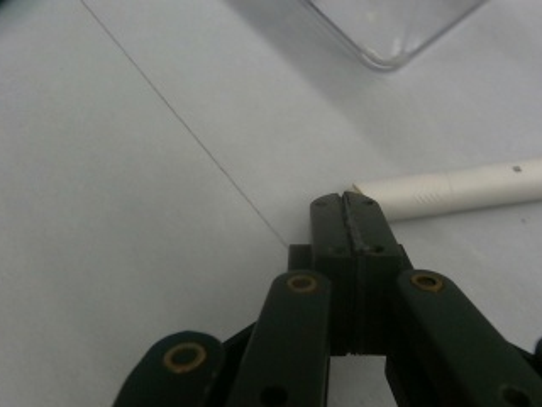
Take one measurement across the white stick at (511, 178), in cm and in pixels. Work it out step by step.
Actual span ≈ 1.3 cm
Opposite edges: (510, 163), (515, 202)
Span in pixels = sqrt((515 - 510)^2 + (202 - 163)^2) = 39 px
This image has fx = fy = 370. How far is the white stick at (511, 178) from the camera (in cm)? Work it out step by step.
Distance from the camera = focal length * actual span / span in pixels = 370 * 1.3 / 39 = 12.3 cm
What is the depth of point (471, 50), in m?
0.131
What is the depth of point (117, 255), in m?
0.116
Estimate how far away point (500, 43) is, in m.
0.131
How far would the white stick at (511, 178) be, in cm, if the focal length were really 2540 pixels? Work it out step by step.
Distance from the camera = focal length * actual span / span in pixels = 2540 * 1.3 / 39 = 84.7 cm
